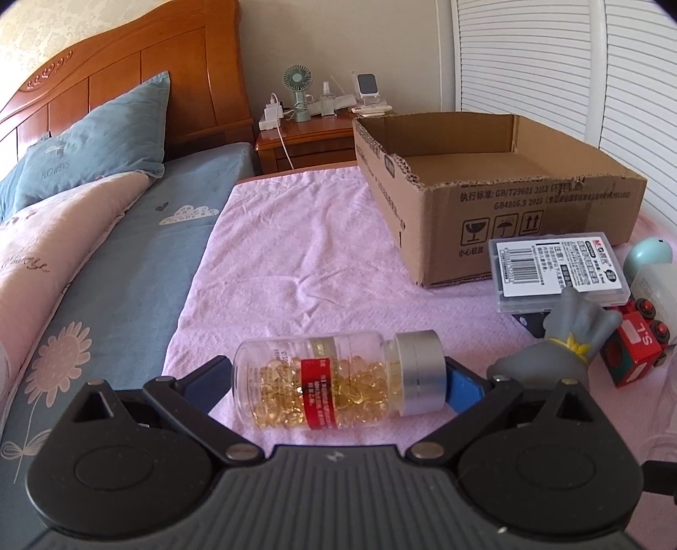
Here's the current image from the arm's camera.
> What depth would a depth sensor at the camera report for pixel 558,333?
Approx. 0.113 m.
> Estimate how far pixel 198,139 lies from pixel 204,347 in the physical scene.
Approx. 0.966 m.
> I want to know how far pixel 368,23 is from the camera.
Approx. 0.895 m.
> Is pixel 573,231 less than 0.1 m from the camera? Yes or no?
No.
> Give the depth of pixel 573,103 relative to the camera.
Approx. 0.501 m.
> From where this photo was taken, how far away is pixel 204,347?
Approx. 0.194 m.
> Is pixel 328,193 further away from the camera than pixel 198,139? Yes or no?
No.
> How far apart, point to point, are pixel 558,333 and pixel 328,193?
Approx. 0.282 m.
